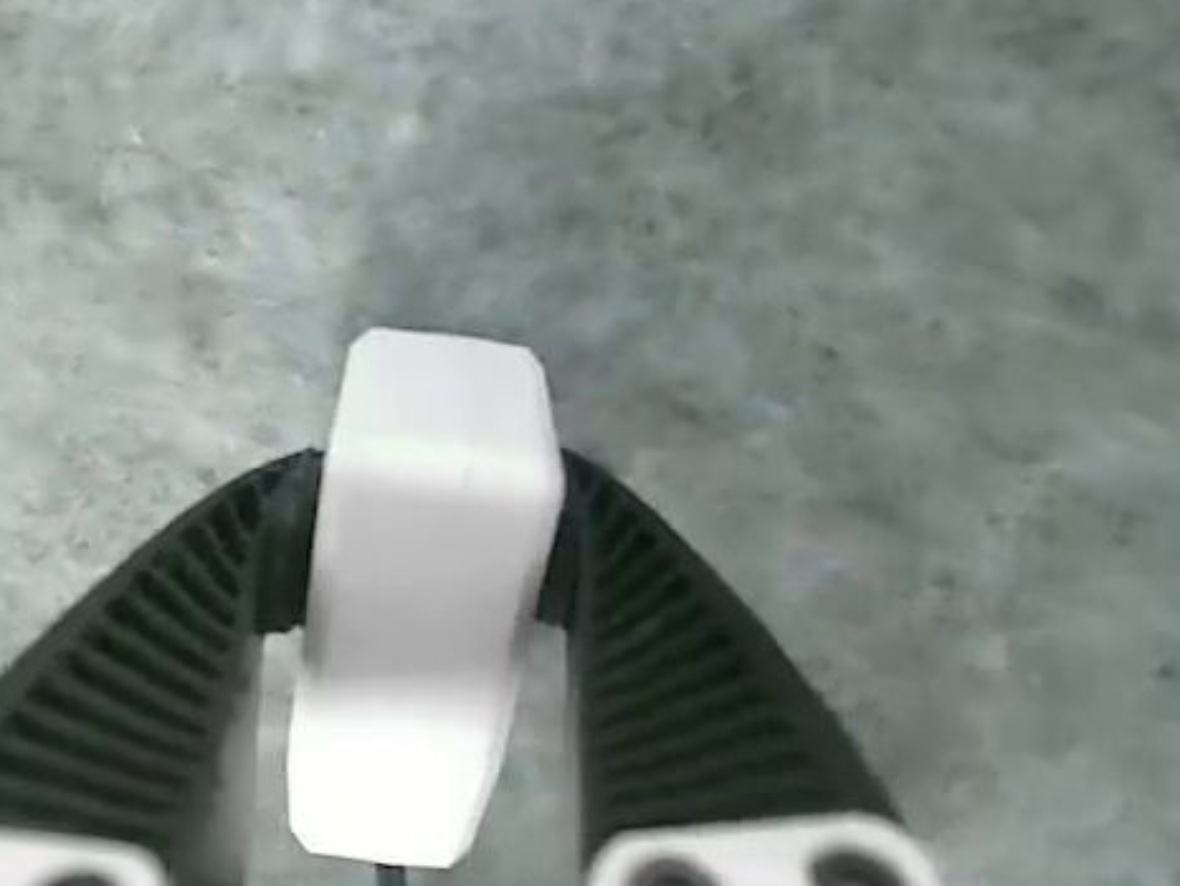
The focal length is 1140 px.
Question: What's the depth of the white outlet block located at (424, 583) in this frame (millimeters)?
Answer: 113

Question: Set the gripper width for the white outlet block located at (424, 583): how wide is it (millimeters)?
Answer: 23

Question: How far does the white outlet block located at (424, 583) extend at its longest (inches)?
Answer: 2.4

